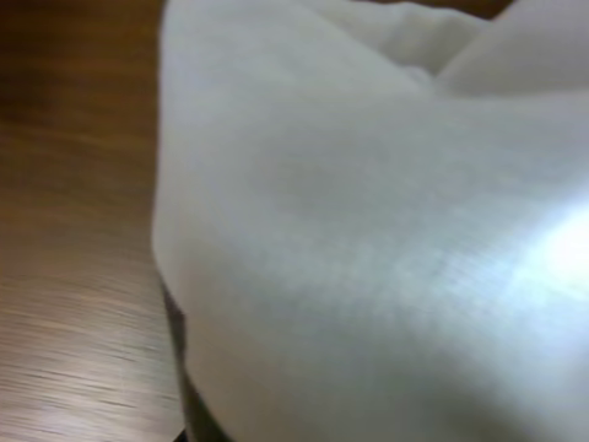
Operator: Camera-to-point at column 95, row 378 range? No need to be exact. Answer in a sentence.
Robot: In this image, the depth of the point at column 95, row 378 is roughly 132 millimeters.
Operator: need distance the point at column 52, row 154 to the point at column 95, row 378
No need to be exact. Answer in a sentence.
Robot: The 3D distance between the point at column 52, row 154 and the point at column 95, row 378 comes to 76 millimeters.
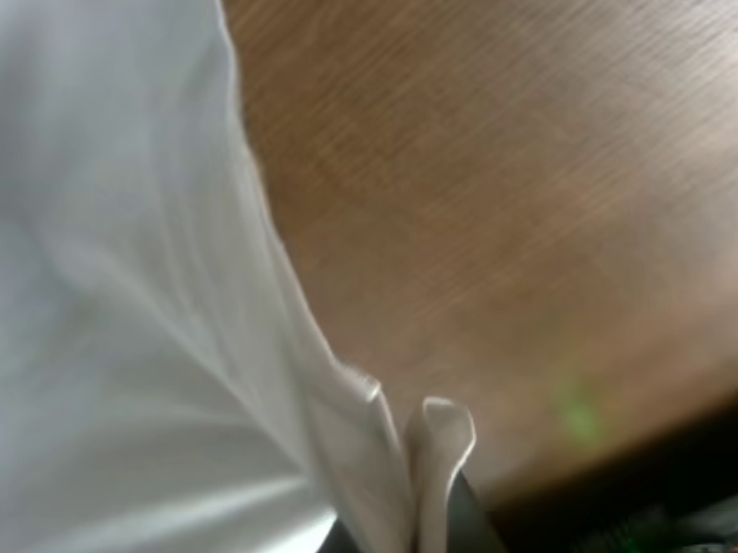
Operator: Camera-to-point at column 548, row 290 range? No need to be exact. Answer in a sentence.
Robot: In this image, the depth of the point at column 548, row 290 is roughly 152 millimeters.
Operator: need distance the point at column 657, row 110 to the point at column 533, row 307
No need to be exact. Answer in a sentence.
Robot: The 3D distance between the point at column 657, row 110 and the point at column 533, row 307 comes to 63 millimeters.
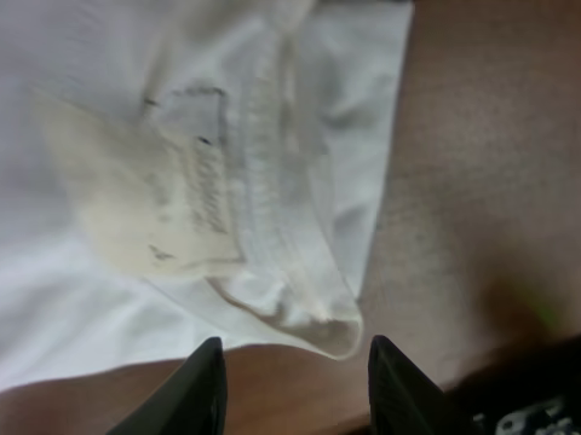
Operator: Camera-to-point at column 179, row 137 range? No need to be exact. Answer in a sentence.
Robot: In this image, the depth of the point at column 179, row 137 is roughly 158 millimeters.
Operator: need distance the point at column 501, row 138 to the point at column 475, row 154
No need to be exact. Answer in a sentence.
Robot: The 3D distance between the point at column 501, row 138 and the point at column 475, row 154 comes to 16 millimeters.
